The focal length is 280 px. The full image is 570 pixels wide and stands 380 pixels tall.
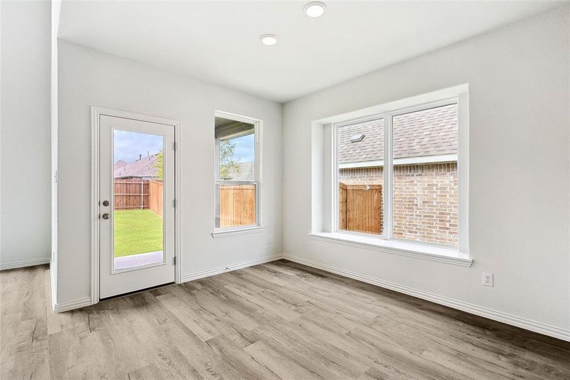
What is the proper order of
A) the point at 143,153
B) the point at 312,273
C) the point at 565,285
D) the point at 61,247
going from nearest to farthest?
the point at 565,285 < the point at 61,247 < the point at 143,153 < the point at 312,273

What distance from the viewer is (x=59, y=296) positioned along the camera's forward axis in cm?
266

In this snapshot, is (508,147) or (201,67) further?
(201,67)

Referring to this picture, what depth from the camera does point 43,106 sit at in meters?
4.54

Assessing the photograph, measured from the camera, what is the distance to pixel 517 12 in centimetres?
228

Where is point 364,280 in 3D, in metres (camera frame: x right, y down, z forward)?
(1.00, 1.15, 3.52)

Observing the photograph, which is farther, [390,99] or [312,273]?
[312,273]

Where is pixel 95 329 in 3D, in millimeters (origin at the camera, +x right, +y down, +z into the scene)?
(-1599, 1174, 2355)

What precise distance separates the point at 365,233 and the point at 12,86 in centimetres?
577

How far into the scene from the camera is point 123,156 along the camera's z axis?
10.1ft

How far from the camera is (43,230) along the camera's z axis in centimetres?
459

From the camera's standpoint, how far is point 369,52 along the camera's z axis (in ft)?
9.62

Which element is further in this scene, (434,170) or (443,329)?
(434,170)

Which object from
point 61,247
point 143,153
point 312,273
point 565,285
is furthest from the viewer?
point 312,273

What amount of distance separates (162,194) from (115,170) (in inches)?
21.9

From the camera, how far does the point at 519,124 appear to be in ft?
7.86

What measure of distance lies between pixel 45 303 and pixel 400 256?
3.83m

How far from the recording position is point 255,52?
2924 mm

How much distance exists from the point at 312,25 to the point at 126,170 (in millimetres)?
2429

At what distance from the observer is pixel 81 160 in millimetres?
2791

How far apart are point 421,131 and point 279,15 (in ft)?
6.80

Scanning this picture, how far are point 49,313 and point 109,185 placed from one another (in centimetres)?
132

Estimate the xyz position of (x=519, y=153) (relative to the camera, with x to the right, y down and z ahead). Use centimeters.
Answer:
(202, -31, 240)
